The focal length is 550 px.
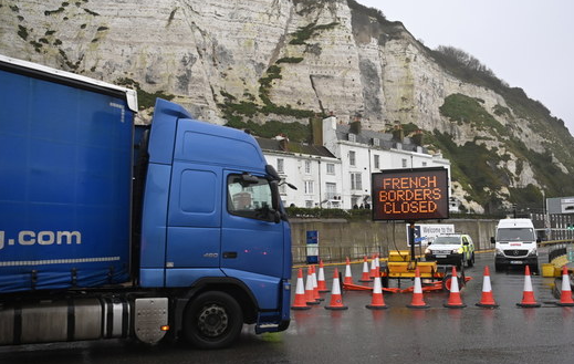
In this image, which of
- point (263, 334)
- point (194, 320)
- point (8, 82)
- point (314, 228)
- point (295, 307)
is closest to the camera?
point (8, 82)

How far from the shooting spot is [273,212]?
8.57 meters

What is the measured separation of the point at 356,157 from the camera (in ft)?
202

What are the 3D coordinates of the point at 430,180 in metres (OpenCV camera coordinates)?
(4.35, -0.04, 16.63)

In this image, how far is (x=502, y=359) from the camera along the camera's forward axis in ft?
24.9

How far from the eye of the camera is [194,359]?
7486 mm

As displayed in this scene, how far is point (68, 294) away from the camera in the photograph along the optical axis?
7.45m

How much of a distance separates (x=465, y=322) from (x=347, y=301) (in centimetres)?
406

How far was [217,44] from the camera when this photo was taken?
258ft

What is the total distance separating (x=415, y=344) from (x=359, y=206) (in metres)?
52.7

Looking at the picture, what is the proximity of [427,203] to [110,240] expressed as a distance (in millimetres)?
11241

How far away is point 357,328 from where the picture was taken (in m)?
10.2

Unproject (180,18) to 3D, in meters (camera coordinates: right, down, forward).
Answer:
(-14.09, -21.73, 71.64)

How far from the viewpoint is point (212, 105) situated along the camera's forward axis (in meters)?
70.3

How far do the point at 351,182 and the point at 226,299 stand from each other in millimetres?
53064

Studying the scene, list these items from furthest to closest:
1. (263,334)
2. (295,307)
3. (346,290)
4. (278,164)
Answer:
(278,164) → (346,290) → (295,307) → (263,334)

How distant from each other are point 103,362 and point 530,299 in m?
10.0

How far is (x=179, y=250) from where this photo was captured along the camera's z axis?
7.78 metres

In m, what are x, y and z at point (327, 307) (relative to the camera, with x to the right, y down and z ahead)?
(0.96, 2.94, 12.94)

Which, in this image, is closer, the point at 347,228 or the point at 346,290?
the point at 346,290

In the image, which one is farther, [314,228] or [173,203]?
[314,228]

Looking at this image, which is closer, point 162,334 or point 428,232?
point 162,334

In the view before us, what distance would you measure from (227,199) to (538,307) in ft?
28.4
